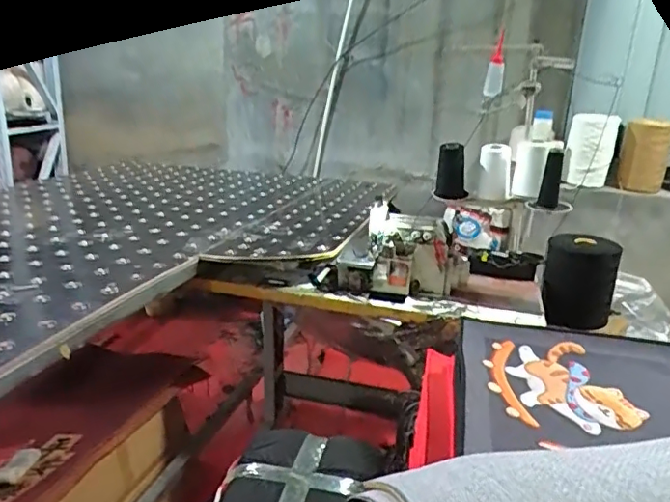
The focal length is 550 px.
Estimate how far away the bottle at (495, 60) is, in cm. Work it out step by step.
Endpoints: (503, 31), (490, 98)
Real size ≈ 19.8 cm
Size in pixels = sqrt((503 - 490)^2 + (98 - 31)^2) = 68 px
Distance = focal length * real size / size in pixels = 550 * 19.8 / 68 = 160.1 cm
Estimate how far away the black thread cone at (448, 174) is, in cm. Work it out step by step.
Endpoints: (451, 142), (450, 199)
Real size ≈ 18.6 cm
Size in pixels = sqrt((451 - 450)^2 + (199 - 142)^2) = 57 px
Distance = focal length * real size / size in pixels = 550 * 18.6 / 57 = 179.5 cm
